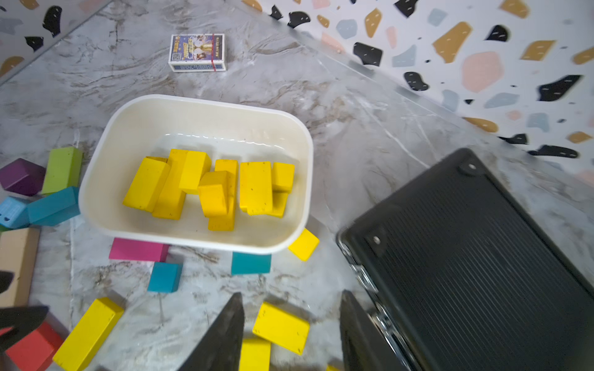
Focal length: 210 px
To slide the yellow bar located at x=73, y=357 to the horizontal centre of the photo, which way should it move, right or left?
right

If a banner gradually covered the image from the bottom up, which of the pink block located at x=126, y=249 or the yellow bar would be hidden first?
the yellow bar

